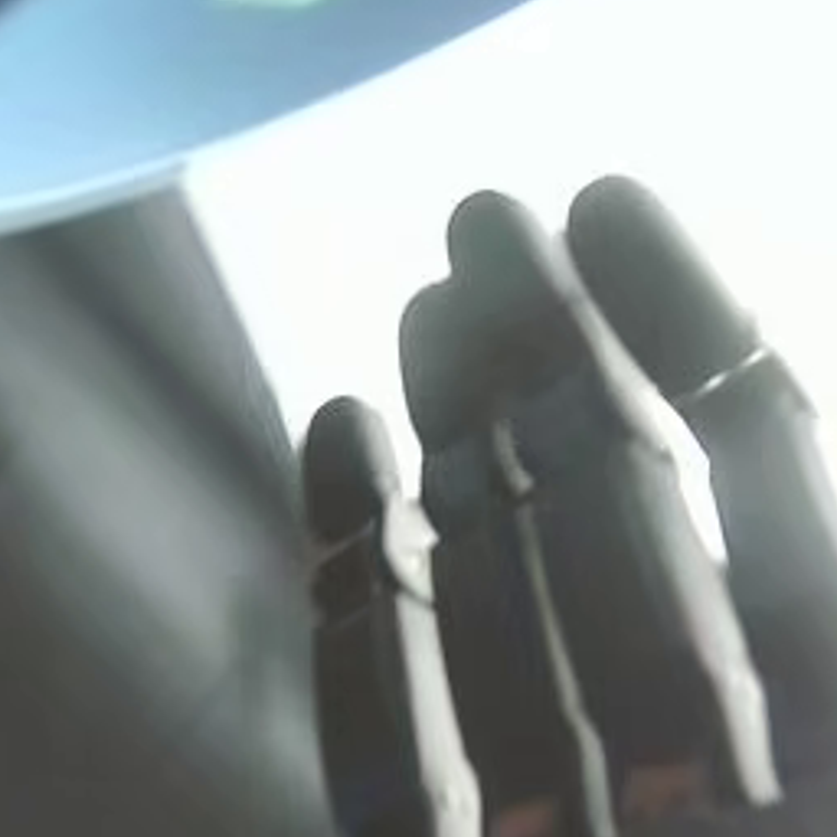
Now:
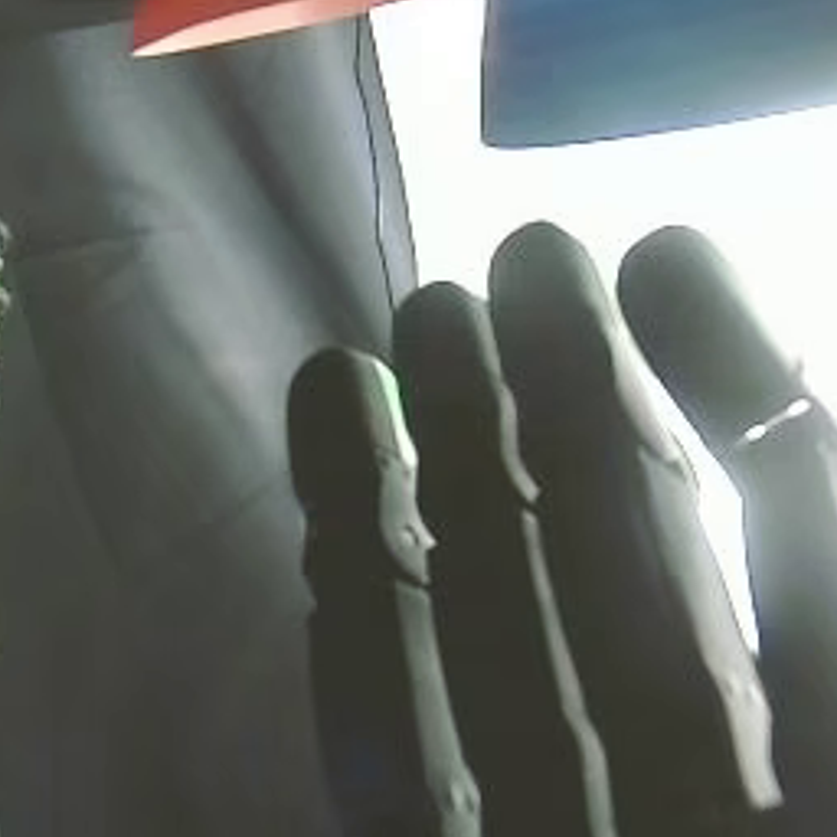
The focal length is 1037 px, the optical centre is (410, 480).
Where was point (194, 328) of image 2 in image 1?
[90, 537]
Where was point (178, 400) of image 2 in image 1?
[87, 624]
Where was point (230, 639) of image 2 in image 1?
out of view
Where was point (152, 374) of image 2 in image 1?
[50, 601]
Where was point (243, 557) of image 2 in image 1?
[199, 795]
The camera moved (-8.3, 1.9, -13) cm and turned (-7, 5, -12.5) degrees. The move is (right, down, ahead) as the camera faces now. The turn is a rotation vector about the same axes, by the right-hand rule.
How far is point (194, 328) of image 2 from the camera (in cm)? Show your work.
Same point in image 1: (90, 537)
Lens distortion: small
Without the rotation = (90, 537) rotated by (7, -5, 12.5) degrees = (-4, 327)
Parallax in x = -4 - 194 = -198 px
Pixels from centre = -4 - 410 = -414 px
Depth = (focal length × move right - pixels from centre × move ahead) / parallax = (1037 × (-8.3) - (-414) × (-13)) / (-198) = (-8607.1 - 5382) / (-198) = -13989.1 / (-198) = 70.7 cm
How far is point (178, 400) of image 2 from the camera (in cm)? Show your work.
Same point in image 1: (87, 624)
Lens distortion: small
Without the rotation = (87, 624) rotated by (7, -5, 12.5) degrees = (-23, 415)
Parallax in x = -23 - 178 = -201 px
Pixels from centre = -23 - 410 = -433 px
Depth = (focal length × move right - pixels from centre × move ahead) / parallax = (1037 × (-8.3) - (-433) × (-13)) / (-201) = (-8607.1 - 5629) / (-201) = -14236.1 / (-201) = 70.8 cm
